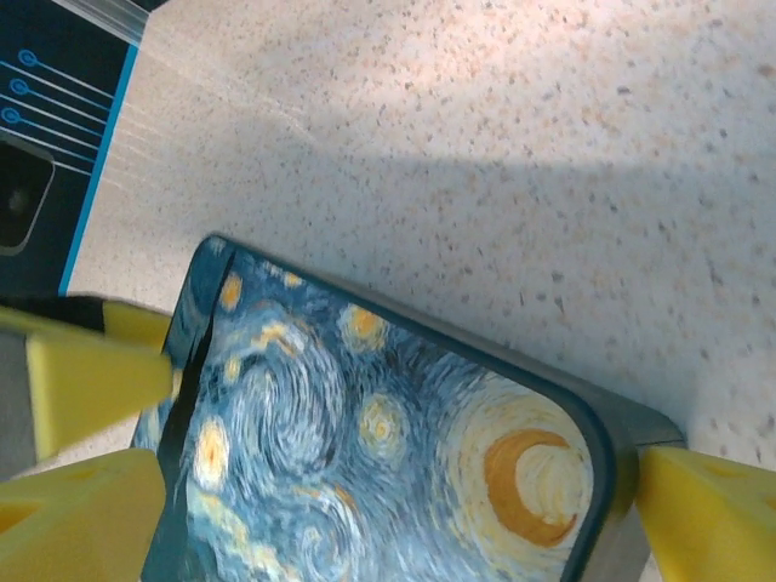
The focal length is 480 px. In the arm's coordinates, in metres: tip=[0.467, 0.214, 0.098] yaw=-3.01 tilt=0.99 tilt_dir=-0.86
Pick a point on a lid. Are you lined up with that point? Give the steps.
Lid: pixel (388, 437)
Spot straight below the gripper: (426, 470)
Error right in the picture ~ -0.010 m
Error up in the picture ~ 0.006 m
Picture right, in the arm's axes = (cos(yaw), sin(yaw)) = (cos(-3.01), sin(-3.01)) = (-0.991, -0.131)
Picture up, in the arm's axes = (-sin(yaw), cos(yaw)) = (0.131, -0.991)
Move = error right * picture right + error up * picture up = -0.010 * (-0.991, -0.131) + 0.006 * (0.131, -0.991) = (0.011, -0.005) m
Goal = tip + move = (0.467, 0.214) + (0.011, -0.005) = (0.478, 0.209) m
Length of the move = sqrt(0.011**2 + (-0.005)**2) = 0.012 m
Lined up (within 0.02 m)? 0.012 < 0.02, so yes
